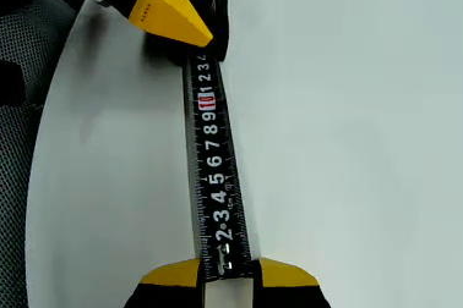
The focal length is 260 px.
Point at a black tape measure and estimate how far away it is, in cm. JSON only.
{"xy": [224, 254], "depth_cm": 10.7}
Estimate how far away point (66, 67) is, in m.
0.193
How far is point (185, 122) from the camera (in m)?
0.163
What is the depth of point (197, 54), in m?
0.174
